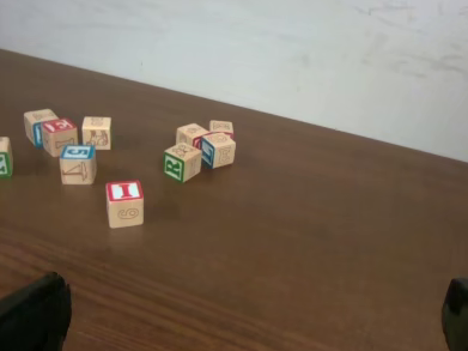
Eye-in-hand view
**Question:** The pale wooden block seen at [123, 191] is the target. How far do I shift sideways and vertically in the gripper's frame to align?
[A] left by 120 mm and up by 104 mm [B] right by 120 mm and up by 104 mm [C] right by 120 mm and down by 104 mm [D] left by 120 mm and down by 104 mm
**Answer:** D

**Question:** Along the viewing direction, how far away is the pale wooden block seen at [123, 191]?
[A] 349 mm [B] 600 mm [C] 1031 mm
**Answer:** A

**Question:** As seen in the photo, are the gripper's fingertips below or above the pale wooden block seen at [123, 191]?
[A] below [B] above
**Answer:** A

